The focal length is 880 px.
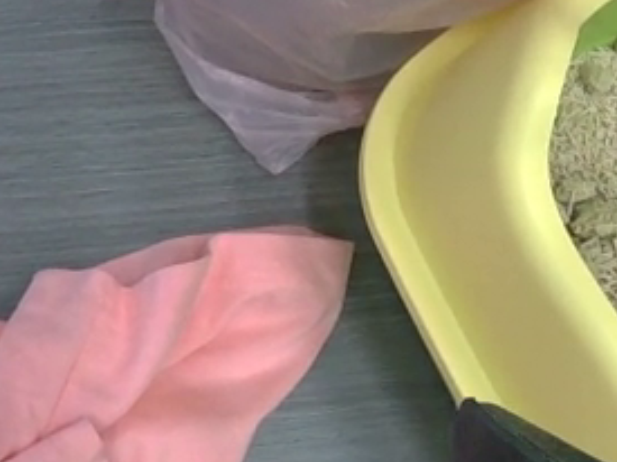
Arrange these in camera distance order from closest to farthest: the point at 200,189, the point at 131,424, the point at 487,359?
the point at 487,359
the point at 131,424
the point at 200,189

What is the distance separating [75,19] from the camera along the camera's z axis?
437 millimetres

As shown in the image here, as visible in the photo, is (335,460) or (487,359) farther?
(335,460)

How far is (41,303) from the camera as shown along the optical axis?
0.363m

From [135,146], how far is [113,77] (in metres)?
0.038

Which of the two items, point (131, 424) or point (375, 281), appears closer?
point (131, 424)

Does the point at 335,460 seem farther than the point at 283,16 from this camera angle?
Yes

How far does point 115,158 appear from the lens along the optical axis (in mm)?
419

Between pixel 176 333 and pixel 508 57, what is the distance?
168 mm

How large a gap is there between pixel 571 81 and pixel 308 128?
5.25 inches

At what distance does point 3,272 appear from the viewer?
0.394 m

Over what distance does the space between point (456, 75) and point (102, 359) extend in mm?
177

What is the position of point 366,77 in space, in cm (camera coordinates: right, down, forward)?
(2.4, -6.5, 39.1)

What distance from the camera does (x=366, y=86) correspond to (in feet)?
1.327

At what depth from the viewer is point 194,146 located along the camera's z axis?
16.84 inches

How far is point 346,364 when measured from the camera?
1.345 ft

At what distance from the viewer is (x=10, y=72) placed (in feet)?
1.387

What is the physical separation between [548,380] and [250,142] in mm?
181

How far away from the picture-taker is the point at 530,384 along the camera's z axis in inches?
12.71

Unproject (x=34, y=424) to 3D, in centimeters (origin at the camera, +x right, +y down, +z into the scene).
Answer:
(-10.8, 7.6, 33.3)

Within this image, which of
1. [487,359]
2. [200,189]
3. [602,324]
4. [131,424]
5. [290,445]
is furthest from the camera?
[200,189]

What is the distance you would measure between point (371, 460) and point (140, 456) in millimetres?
107

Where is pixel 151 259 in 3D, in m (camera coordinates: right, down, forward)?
(-0.072, 0.013, 0.400)
